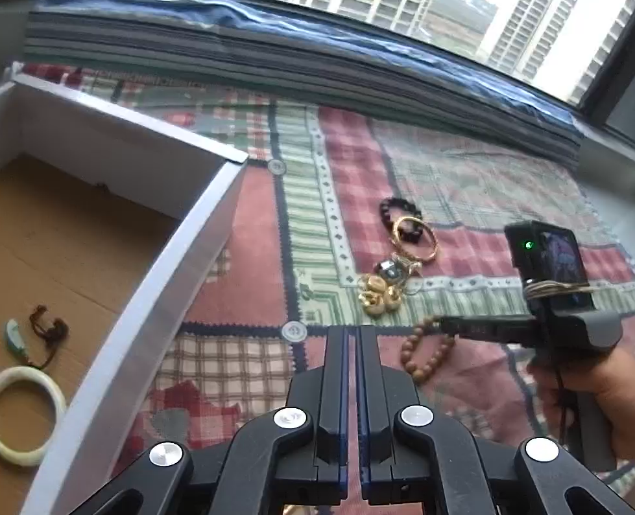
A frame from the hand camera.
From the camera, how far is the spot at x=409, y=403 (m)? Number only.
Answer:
0.09
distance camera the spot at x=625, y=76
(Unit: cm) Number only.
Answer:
82
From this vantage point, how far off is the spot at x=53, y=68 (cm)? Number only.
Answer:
48
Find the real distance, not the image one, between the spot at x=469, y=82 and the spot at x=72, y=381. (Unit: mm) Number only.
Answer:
789
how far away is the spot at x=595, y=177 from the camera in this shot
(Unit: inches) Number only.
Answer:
36
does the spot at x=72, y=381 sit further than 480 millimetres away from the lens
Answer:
No.
